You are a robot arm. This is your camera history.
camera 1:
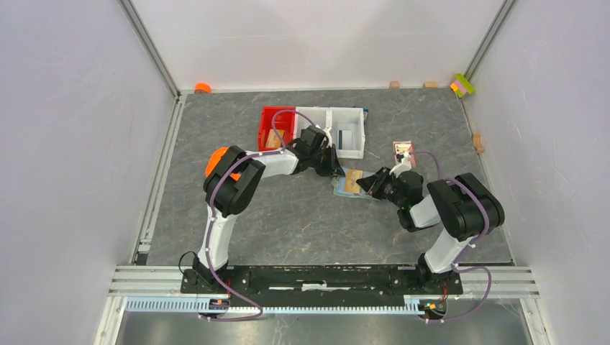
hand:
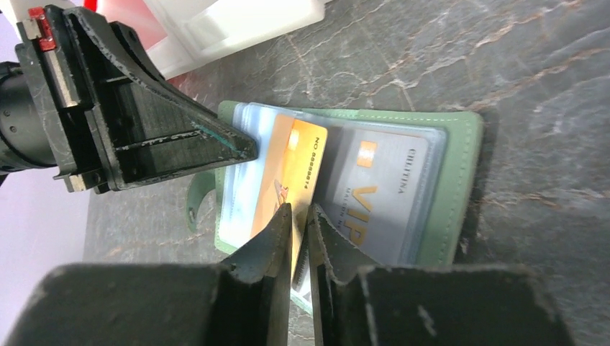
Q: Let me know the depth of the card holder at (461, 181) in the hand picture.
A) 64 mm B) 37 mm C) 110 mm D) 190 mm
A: C
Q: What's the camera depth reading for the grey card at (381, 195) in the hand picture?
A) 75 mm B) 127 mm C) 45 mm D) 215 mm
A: B
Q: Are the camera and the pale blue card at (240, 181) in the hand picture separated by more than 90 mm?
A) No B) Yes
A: B
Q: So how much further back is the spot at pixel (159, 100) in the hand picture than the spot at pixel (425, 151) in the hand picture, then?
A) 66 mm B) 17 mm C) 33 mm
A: A
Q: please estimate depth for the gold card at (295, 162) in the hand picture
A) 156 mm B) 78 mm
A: A
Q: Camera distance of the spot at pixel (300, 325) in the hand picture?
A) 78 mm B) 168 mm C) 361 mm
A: B
